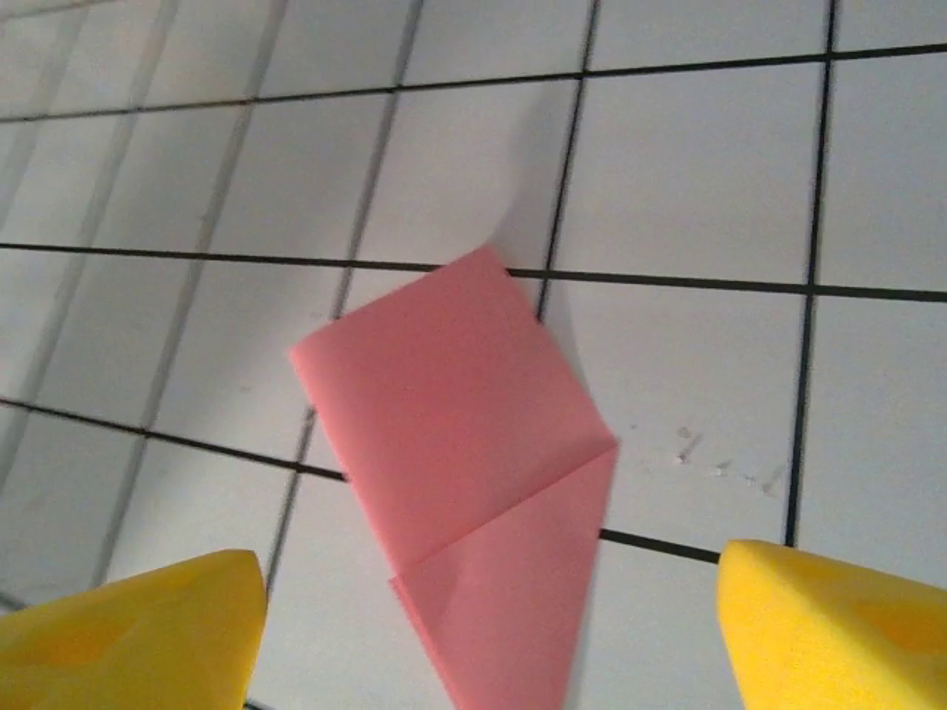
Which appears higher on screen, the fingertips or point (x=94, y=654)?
the fingertips

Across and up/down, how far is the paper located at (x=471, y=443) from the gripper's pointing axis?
0.3 centimetres left, then 6.0 centimetres down

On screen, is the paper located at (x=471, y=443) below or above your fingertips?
above

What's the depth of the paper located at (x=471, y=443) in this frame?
23.2 centimetres

